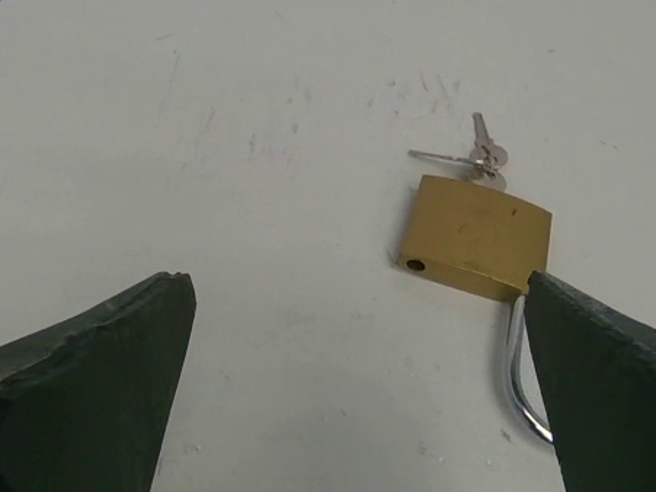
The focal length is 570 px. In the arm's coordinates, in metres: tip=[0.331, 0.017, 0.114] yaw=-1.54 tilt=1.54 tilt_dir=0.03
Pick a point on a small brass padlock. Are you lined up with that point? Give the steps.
Small brass padlock: pixel (476, 240)
Spot straight below the gripper: (328, 413)
Offset right in the picture ~ 0.062 m
Offset up in the picture ~ 0.076 m
Picture right, in the arm's axes = (cos(yaw), sin(yaw)) = (cos(-1.54), sin(-1.54)) = (0.031, -1.000)
Picture up, in the arm's axes = (-sin(yaw), cos(yaw)) = (1.000, 0.031)
Move = offset right * picture right + offset up * picture up = 0.062 * (0.031, -1.000) + 0.076 * (1.000, 0.031) = (0.078, -0.060) m
Target = tip + move = (0.331, 0.017) + (0.078, -0.060) = (0.409, -0.043) m
Length of the move = sqrt(0.078**2 + (-0.060)**2) = 0.098 m
Lined up (within 0.02 m)? 0.098 >= 0.02, so no
